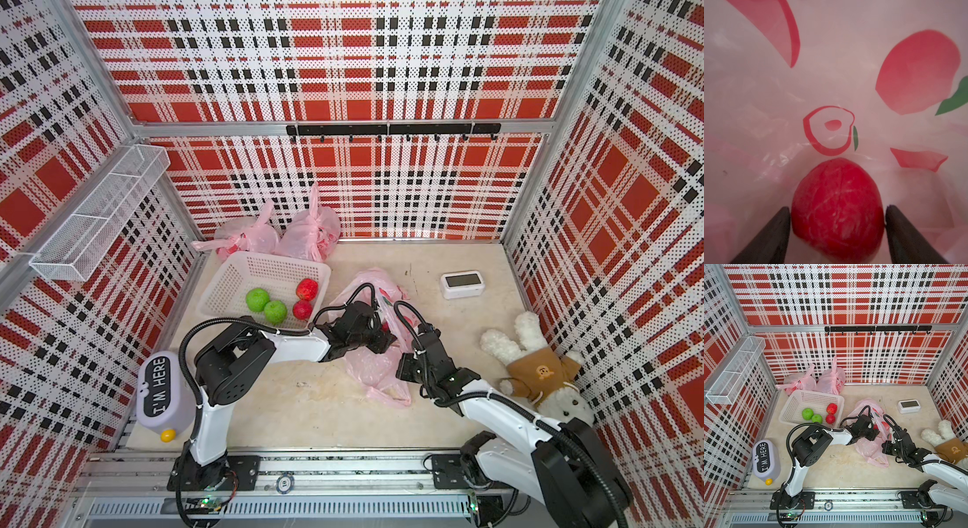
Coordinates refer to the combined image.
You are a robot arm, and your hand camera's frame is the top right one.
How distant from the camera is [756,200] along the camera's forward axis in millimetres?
122

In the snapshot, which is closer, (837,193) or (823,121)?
(837,193)

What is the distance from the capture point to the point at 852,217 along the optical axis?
0.259 feet

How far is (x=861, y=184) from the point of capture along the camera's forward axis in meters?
0.089

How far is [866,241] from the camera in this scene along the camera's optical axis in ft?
0.258

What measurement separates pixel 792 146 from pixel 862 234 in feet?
0.315

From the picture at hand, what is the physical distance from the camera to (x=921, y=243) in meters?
0.063

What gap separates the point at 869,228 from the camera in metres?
0.081

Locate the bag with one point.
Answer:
(761,91)

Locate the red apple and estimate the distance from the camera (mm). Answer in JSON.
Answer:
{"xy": [836, 201], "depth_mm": 81}

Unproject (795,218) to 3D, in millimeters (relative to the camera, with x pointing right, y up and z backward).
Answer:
(-23, -46, -85)

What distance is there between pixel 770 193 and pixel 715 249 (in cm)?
4.6

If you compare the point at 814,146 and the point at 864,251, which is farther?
the point at 814,146

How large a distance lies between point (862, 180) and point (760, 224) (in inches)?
3.51

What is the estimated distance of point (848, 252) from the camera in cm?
7.6

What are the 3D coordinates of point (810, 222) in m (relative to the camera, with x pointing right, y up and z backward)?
(-0.014, -0.045, -0.079)

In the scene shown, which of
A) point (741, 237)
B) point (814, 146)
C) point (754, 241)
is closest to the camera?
point (754, 241)

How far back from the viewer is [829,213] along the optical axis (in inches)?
3.12

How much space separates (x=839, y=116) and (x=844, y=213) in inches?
4.06
